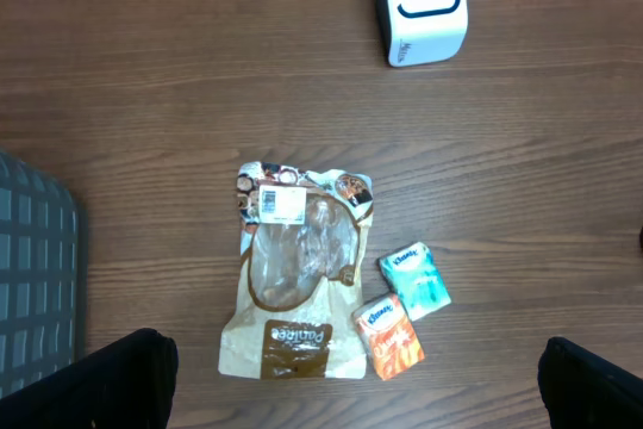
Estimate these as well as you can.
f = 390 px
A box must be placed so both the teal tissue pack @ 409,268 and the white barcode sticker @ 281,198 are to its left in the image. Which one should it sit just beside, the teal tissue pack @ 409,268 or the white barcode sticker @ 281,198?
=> the teal tissue pack
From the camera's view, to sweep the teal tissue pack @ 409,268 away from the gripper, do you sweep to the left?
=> no
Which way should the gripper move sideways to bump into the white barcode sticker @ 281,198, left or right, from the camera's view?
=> left
